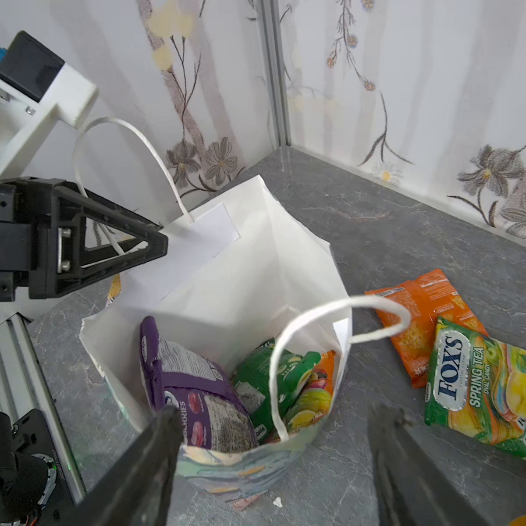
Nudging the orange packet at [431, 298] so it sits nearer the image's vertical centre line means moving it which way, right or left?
left
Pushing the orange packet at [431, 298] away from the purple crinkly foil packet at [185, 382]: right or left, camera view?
right
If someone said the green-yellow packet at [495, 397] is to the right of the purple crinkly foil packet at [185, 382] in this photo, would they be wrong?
no
